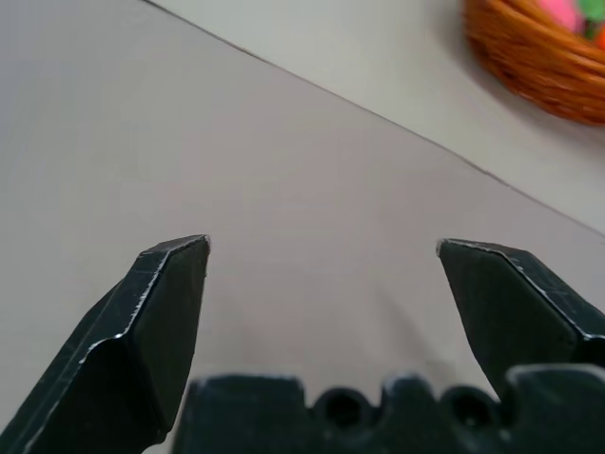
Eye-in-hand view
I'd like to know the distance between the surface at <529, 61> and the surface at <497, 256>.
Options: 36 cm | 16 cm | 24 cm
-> 24 cm
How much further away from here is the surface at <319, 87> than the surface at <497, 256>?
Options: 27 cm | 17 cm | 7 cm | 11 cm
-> 17 cm
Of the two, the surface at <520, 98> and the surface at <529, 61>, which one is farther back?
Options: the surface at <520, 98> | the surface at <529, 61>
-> the surface at <520, 98>
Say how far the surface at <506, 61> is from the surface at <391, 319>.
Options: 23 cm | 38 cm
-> 23 cm
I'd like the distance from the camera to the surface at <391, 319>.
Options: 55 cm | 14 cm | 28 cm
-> 14 cm
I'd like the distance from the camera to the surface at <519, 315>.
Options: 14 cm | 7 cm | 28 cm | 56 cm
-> 7 cm
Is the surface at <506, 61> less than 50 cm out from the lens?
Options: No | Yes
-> Yes
